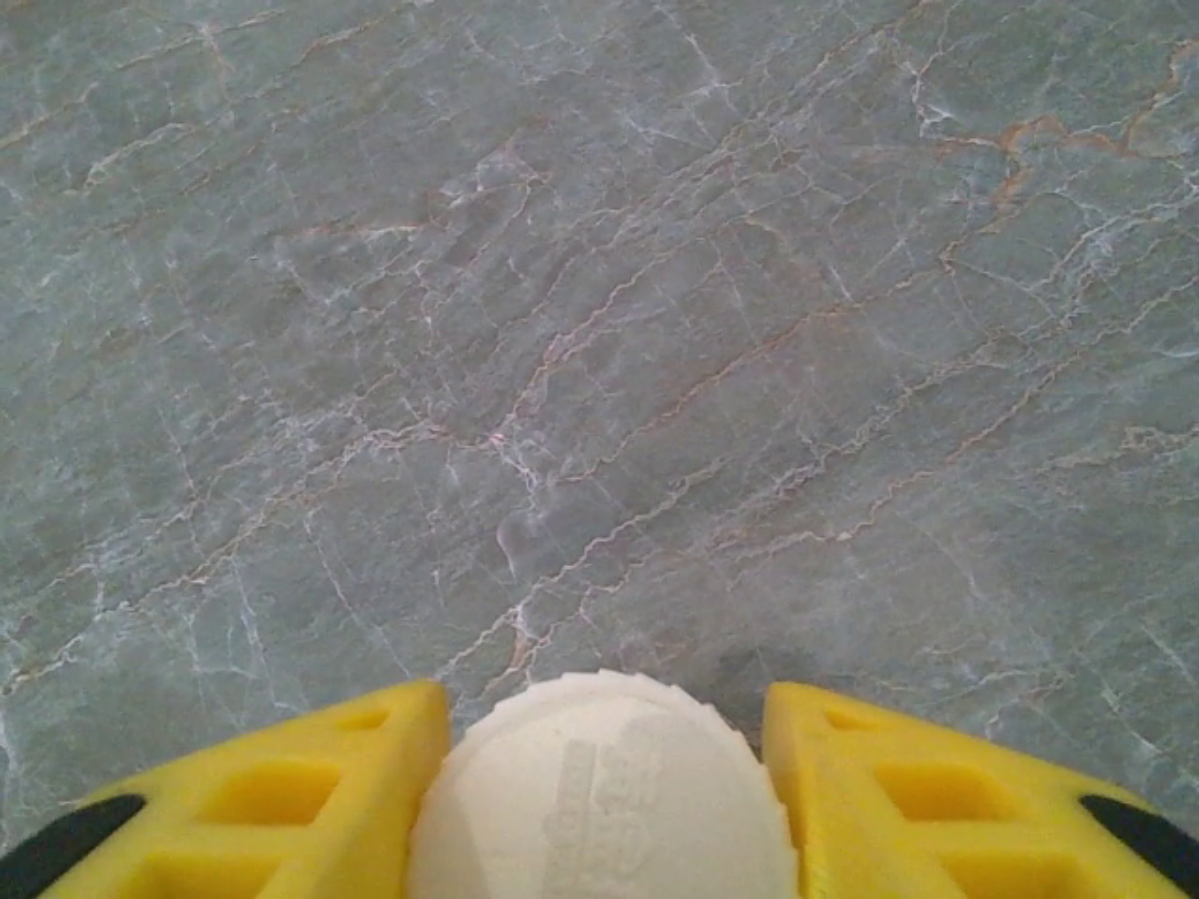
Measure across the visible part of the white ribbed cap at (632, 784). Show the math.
Physical span: about 3.6 cm
Edges: (435, 784), (769, 784)
Span in pixels = 769 - 435 = 334 px
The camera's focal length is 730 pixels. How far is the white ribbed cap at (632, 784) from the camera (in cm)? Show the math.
Distance = focal length * physical span / span in pixels = 730 * 3.6 / 334 = 7.9 cm
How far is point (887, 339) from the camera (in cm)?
17.6
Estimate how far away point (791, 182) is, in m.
0.195
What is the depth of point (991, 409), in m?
0.166
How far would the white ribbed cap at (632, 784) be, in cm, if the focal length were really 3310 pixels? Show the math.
Distance = focal length * physical span / span in pixels = 3310 * 3.6 / 334 = 35.7 cm
